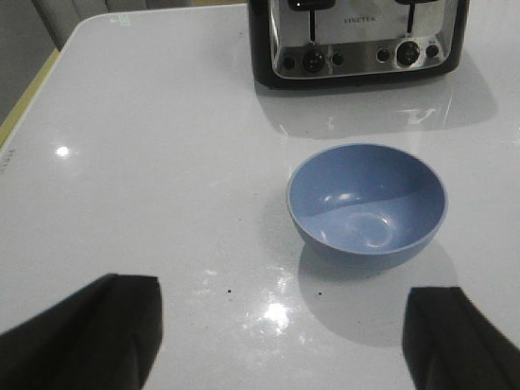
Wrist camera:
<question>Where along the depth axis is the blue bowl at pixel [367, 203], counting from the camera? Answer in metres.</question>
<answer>Roughly 0.452 metres from the viewpoint.</answer>
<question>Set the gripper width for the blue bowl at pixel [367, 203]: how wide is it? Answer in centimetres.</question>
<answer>Somewhere near 13.0 centimetres.</answer>
